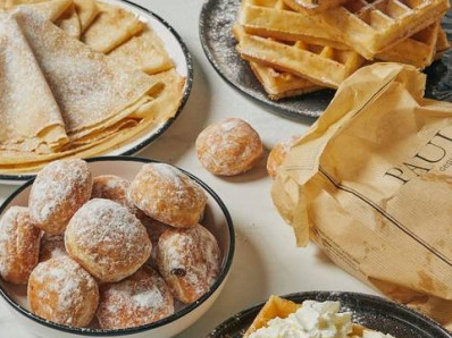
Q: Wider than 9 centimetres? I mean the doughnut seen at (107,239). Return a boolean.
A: false
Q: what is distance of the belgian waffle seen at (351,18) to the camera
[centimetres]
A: It's roughly 94.4 centimetres from the lens.
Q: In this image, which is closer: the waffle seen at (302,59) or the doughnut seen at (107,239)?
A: The nearer one is the doughnut.
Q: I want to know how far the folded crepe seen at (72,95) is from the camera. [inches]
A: I'd estimate 38.3 inches.
